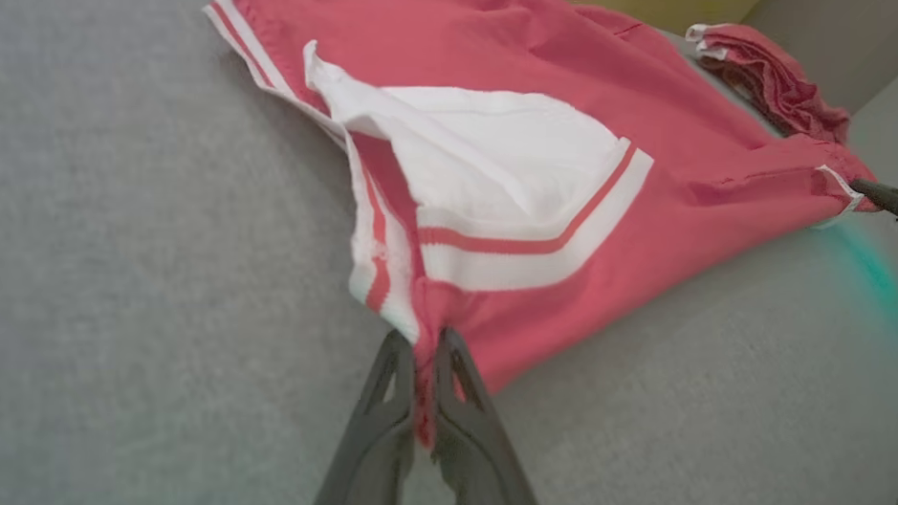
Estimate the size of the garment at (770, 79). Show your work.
Actual size ≈ 18.5 cm
Edges: (702, 24), (845, 141)
Apparent size = √((845 - 702)² + (141 - 24)²) = 185 px
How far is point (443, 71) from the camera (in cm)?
21.0
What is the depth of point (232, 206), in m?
0.144
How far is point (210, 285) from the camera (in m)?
0.128
